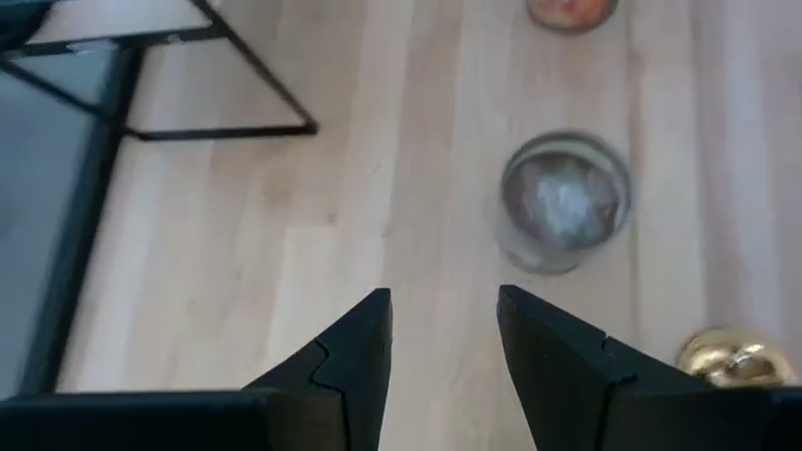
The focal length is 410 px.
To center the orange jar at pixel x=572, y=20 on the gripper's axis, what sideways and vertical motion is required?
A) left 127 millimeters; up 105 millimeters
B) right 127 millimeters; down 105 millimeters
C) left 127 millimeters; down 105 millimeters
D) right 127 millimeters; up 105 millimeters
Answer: D)
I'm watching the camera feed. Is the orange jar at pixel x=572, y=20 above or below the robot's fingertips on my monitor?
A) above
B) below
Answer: A)
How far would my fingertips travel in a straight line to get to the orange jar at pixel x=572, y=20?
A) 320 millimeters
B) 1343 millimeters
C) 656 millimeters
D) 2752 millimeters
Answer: A)
